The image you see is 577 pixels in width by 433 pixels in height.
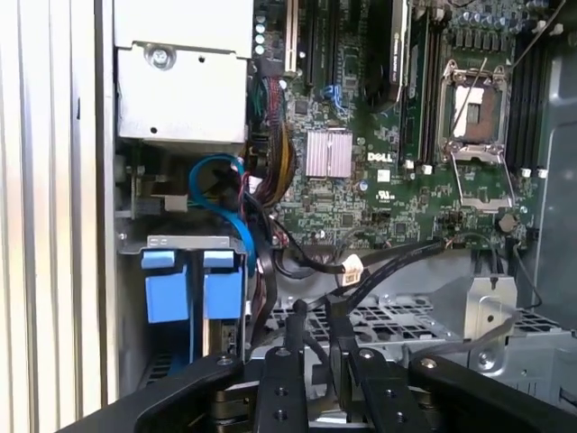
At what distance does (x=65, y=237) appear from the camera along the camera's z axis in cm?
16.2

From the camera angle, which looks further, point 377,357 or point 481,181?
point 481,181

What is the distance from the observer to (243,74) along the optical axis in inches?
7.18

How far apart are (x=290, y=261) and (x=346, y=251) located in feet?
0.188

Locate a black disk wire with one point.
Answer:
(348,271)

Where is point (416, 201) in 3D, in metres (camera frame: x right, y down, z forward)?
(0.130, -0.019, 0.364)

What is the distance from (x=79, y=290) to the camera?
16.9cm

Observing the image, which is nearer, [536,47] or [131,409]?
[131,409]

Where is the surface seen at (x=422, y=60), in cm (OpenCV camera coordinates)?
(12.3, -14.7, 32.6)

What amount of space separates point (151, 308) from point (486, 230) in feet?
1.138

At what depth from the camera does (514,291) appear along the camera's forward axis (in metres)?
0.302

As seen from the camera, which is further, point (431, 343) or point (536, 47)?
point (536, 47)

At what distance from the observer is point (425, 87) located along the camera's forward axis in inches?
13.20

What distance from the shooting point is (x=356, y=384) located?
0.101 meters

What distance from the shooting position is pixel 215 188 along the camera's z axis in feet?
0.871

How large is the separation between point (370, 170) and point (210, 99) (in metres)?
0.210

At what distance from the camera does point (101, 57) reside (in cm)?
16.5

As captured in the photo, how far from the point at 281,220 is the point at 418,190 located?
0.144 m
